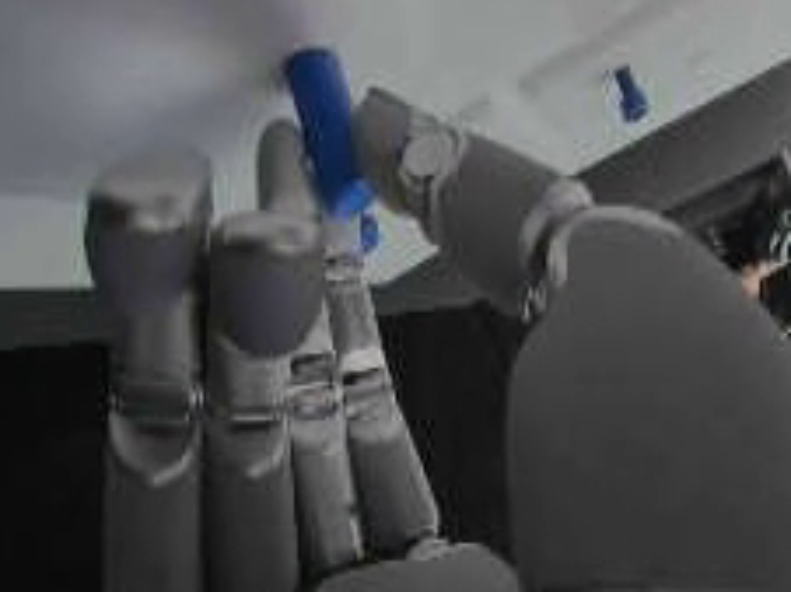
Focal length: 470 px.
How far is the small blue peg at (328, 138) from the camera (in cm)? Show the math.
Real size ≈ 4.6 cm
Endpoints: (310, 51), (346, 219)
Size in the image = √((346 - 310)² + (219 - 51)²) = 172 px
Depth = focal length × real size / size in the image = 470 × 4.6 / 172 = 12.6 cm
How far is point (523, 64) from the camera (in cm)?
19.5
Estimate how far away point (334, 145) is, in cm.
12.1
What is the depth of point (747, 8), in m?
0.20
